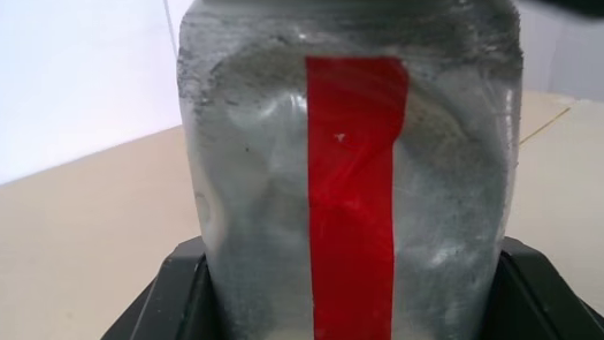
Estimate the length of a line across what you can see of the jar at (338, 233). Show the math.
Actual span ≈ 4.6 cm
Endpoints: (202, 238), (502, 229)
Apparent span = √((502 - 202)² + (238 - 229)²) = 300 px
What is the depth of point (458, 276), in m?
0.068
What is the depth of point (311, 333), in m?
0.070
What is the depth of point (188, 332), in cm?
6.4
